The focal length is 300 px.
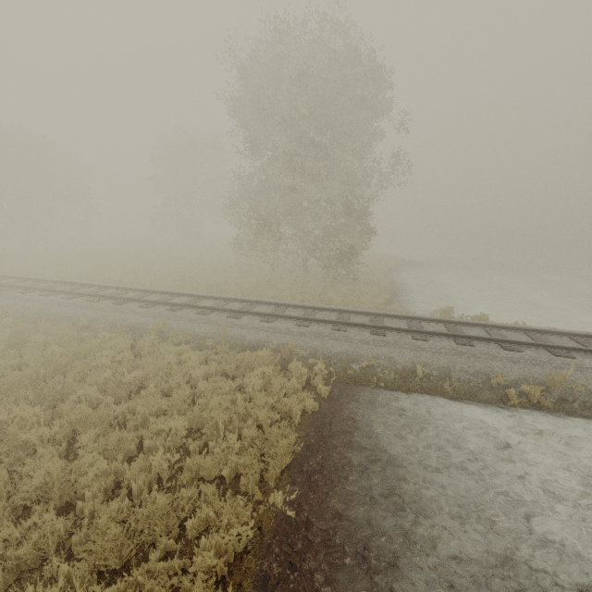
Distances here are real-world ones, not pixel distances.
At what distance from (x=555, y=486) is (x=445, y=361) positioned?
3797mm

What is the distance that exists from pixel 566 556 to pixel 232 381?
23.4ft

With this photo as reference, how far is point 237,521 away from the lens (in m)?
4.50

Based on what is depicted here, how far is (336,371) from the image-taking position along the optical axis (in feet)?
29.6

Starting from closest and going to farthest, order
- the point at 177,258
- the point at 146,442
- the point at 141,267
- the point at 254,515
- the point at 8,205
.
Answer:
the point at 254,515
the point at 146,442
the point at 141,267
the point at 177,258
the point at 8,205

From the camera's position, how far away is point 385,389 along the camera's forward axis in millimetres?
8516

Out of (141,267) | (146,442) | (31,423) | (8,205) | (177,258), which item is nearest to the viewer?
(146,442)

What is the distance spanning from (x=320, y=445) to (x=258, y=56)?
2282 centimetres

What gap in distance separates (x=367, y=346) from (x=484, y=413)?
143 inches

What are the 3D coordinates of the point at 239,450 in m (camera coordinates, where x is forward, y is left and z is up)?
(5.98, 1.15, -3.13)

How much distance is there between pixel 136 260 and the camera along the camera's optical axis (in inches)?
1057

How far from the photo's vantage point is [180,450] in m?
6.00

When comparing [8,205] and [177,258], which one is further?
[8,205]

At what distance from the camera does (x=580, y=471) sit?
6125mm

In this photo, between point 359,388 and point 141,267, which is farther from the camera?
point 141,267

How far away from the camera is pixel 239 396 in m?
7.31

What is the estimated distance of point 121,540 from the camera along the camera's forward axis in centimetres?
416

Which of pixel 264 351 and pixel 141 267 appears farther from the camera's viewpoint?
pixel 141 267

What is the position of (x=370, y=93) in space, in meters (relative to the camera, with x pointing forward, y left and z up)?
(18.03, -4.54, 12.31)

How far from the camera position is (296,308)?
1309 cm

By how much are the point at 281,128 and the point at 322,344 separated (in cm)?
1393
